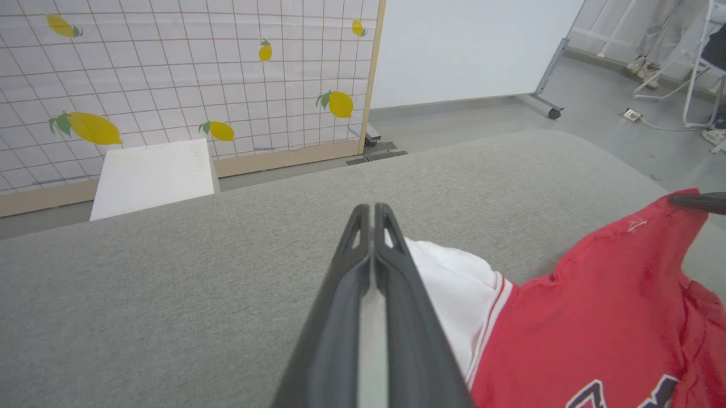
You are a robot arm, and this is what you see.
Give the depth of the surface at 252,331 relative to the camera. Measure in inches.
~7.6 in.

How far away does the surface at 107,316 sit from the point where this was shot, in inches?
~7.4 in.

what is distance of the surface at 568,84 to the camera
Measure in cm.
~193.9 cm.

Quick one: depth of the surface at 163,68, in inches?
~22.8 in.

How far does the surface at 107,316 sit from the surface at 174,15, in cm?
~58.8 cm.

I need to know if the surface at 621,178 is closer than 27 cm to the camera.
No.

